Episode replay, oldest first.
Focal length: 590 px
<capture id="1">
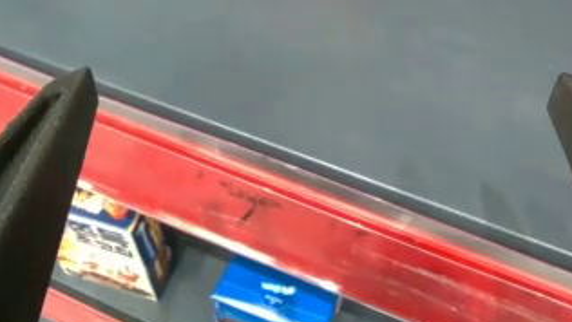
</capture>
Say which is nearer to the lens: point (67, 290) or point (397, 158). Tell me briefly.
That would be point (397, 158).
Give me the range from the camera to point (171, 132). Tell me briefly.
Close to 26.1 cm.
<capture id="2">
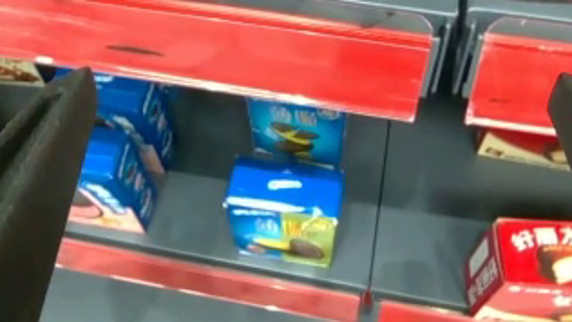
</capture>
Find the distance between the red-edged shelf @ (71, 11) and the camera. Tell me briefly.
About 26.8 cm.
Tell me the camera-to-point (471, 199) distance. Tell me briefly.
Maybe 63.3 cm.
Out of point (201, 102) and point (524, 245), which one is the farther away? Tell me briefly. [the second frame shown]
Point (201, 102) is deeper.
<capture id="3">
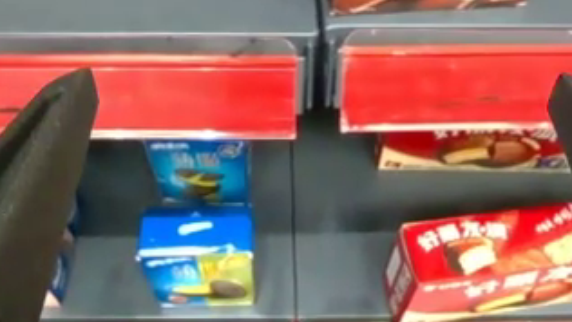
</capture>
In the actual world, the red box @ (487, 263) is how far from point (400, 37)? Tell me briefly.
About 32.7 cm.
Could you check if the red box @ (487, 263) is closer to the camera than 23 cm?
no
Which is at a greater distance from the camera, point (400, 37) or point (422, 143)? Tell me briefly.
Point (422, 143).
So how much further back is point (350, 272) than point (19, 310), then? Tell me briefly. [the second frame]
Depth difference is 51.4 cm.
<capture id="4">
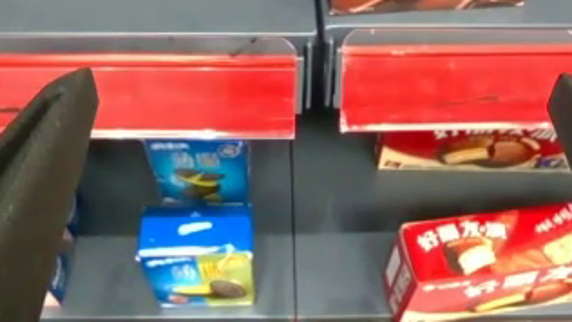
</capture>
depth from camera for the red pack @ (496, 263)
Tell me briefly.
It's 52.4 cm away.
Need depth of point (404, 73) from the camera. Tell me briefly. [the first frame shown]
Roughly 28.6 cm from the viewpoint.
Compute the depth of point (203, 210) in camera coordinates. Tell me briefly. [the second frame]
Depth: 62.1 cm.
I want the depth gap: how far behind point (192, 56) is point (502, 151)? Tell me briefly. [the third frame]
39.7 cm behind.
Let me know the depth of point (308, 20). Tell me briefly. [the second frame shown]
The camera is 24.8 cm from point (308, 20).
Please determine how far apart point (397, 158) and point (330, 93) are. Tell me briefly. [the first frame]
Best guess: 4.5 cm.
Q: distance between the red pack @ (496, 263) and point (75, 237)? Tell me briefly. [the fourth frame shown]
41.5 cm
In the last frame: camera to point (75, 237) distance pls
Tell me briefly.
62.3 cm, roughly.
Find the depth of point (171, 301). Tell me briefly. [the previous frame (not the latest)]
Roughly 58.8 cm.
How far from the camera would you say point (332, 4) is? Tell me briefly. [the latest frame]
It's about 26.0 cm away.
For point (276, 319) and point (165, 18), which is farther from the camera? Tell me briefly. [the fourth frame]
Probably point (276, 319).
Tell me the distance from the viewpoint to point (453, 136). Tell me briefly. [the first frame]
26.8 cm, roughly.
